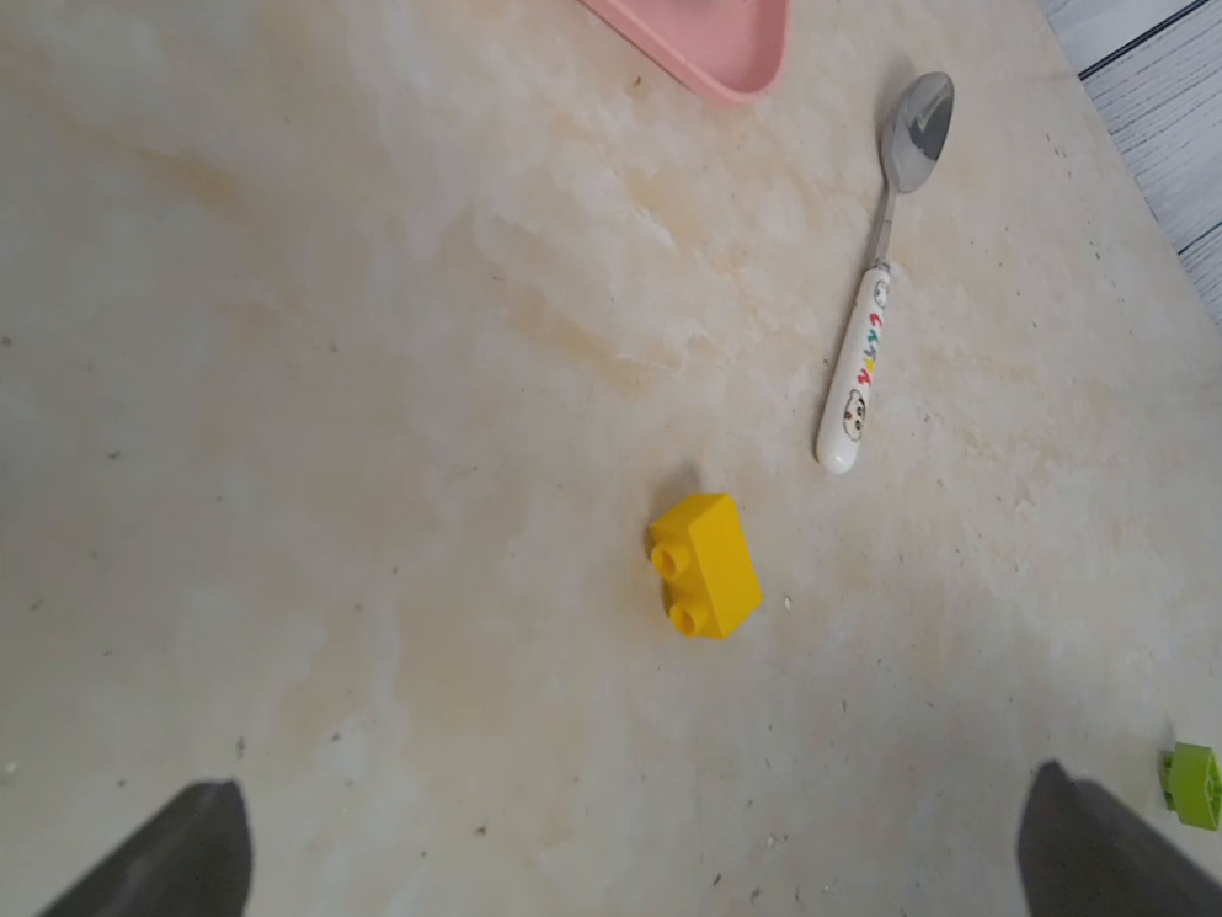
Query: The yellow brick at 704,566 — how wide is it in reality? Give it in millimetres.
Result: 25
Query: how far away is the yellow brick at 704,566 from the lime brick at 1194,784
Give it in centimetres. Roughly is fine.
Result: 46
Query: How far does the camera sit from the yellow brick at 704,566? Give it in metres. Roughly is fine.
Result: 0.22
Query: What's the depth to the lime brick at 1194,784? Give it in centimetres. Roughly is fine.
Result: 49
